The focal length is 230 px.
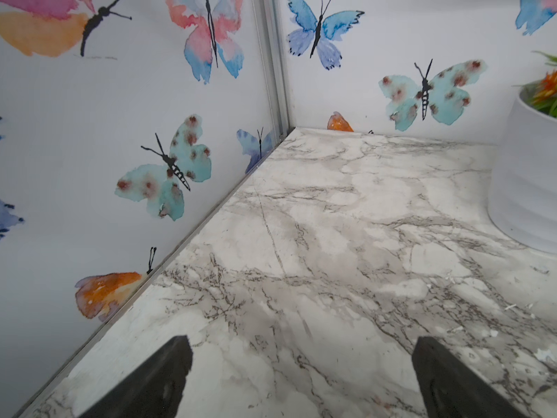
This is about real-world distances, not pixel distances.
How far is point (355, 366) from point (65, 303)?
296mm

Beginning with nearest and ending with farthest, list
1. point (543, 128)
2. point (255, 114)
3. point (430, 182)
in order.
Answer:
point (543, 128), point (430, 182), point (255, 114)

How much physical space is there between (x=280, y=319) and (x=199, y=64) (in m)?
0.342

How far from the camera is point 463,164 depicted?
316 mm

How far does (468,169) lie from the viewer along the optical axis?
0.308 metres

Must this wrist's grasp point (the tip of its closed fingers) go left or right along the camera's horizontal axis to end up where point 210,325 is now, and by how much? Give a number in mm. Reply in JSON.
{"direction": "left", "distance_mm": 69}

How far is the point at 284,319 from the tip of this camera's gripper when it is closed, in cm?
11.9

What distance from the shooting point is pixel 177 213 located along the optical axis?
1.203 feet

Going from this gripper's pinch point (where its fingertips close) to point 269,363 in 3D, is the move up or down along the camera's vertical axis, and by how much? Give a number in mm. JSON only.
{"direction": "down", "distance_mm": 62}

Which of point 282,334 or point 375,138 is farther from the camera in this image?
point 375,138

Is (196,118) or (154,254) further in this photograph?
(196,118)

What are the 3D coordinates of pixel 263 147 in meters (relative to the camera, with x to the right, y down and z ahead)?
(-0.030, -0.127, 0.525)

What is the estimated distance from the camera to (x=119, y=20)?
26.4 centimetres

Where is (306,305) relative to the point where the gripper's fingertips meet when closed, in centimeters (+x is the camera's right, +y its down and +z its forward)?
(1.8, 3.1, 11.7)

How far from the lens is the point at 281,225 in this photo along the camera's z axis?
0.954 ft

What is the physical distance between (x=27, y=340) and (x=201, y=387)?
0.625 feet

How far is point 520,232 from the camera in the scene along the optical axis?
206 millimetres

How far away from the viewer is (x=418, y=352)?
0.083 meters

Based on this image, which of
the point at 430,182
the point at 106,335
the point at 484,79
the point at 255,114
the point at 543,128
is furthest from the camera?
the point at 255,114

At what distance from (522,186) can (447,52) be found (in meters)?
0.258

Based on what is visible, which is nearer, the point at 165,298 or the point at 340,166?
the point at 165,298

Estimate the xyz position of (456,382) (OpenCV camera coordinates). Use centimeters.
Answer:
(5.2, 4.7, 6.2)

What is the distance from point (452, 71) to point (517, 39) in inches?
2.99

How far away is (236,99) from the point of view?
42.7 centimetres

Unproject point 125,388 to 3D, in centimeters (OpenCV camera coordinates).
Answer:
(-4.3, 4.8, 7.0)

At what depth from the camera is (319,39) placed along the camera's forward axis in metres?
0.420

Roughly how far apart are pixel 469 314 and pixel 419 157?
0.781ft
